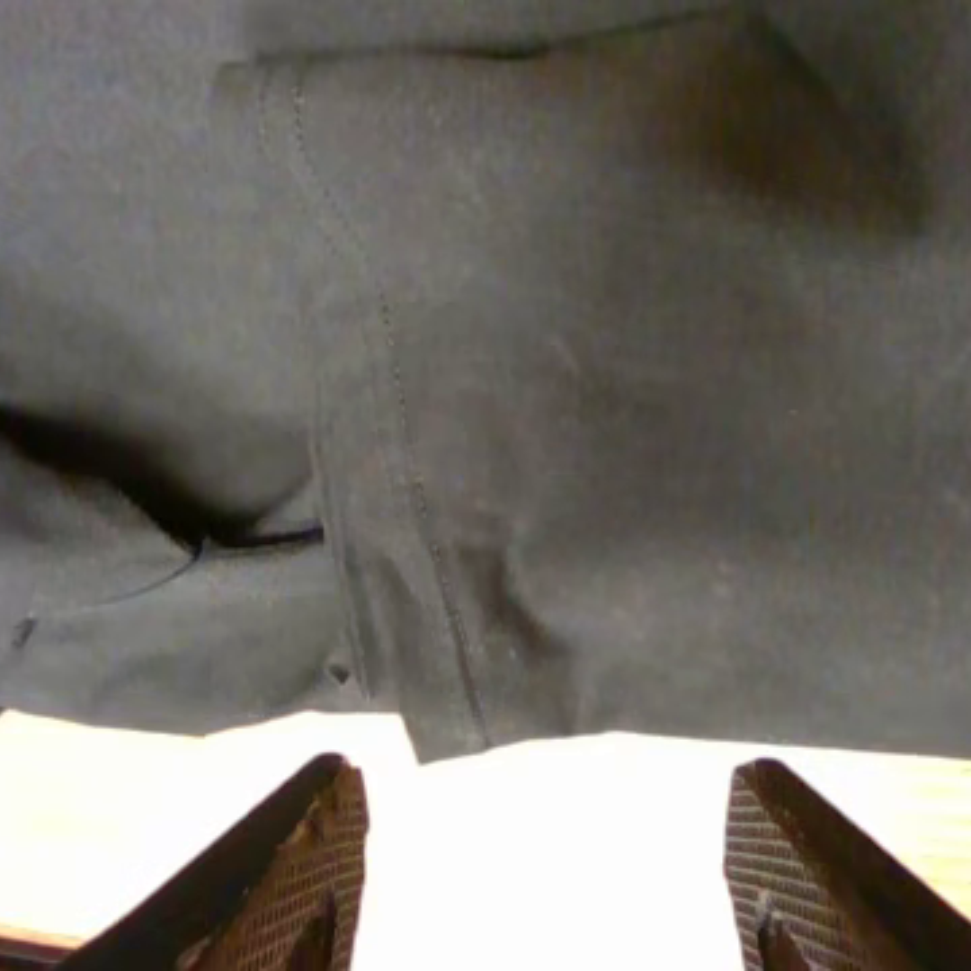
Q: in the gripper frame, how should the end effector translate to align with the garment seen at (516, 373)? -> Left by 0.3 in, up by 0.4 in.
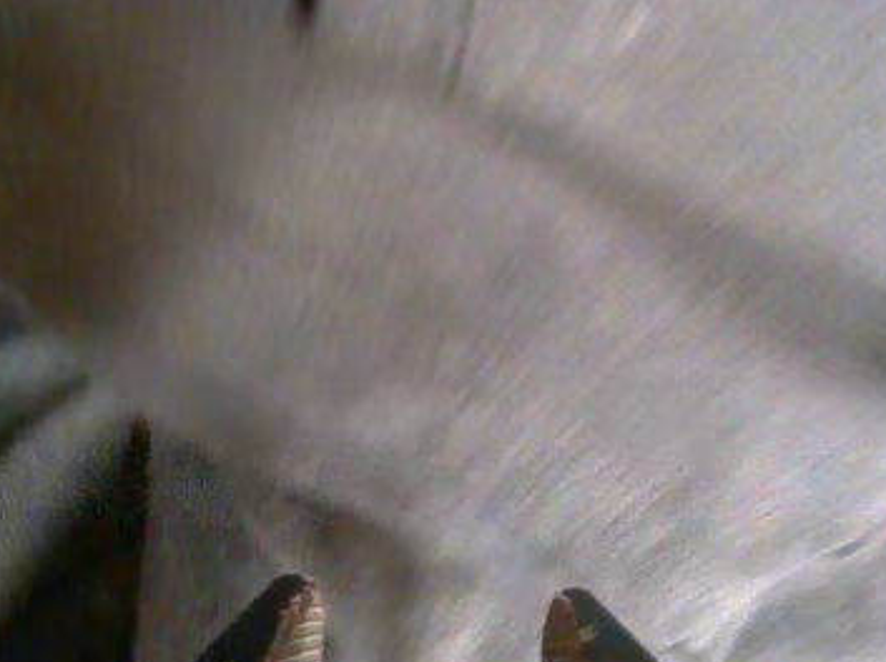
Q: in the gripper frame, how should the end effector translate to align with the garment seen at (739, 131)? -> Right by 2.0 in, up by 1.7 in.
